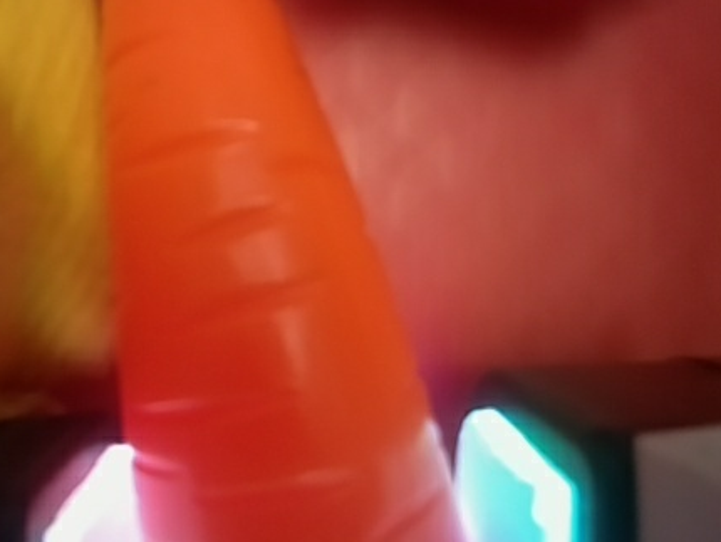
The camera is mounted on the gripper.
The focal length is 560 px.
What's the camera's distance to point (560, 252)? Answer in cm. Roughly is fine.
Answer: 8 centimetres.
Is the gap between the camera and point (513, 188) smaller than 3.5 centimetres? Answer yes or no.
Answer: No.
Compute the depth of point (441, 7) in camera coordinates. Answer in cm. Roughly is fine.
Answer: 7 centimetres.
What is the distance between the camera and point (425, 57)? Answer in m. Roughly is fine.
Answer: 0.07 metres.
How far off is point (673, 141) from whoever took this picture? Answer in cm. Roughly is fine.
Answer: 8 centimetres.
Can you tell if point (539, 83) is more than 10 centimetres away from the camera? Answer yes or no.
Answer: No.
